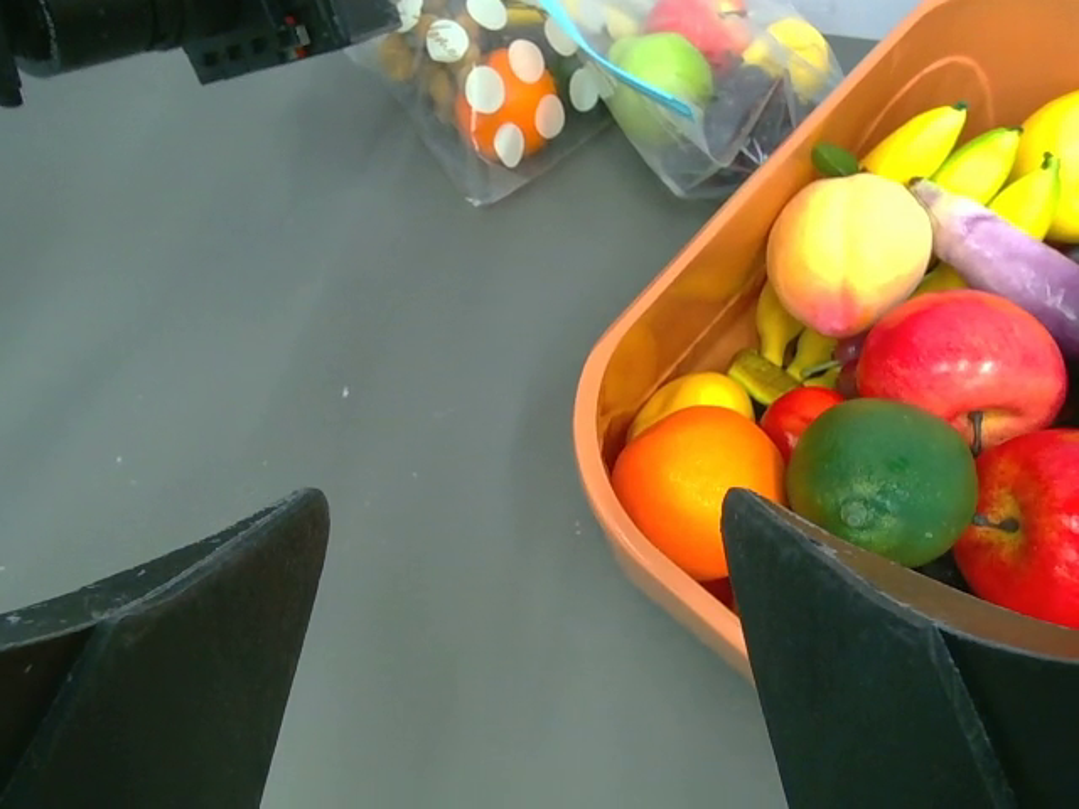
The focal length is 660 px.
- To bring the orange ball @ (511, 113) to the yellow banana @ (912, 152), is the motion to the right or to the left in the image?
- right
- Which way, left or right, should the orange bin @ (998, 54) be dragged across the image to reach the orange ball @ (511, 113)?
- left
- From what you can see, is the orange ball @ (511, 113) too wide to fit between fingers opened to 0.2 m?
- no
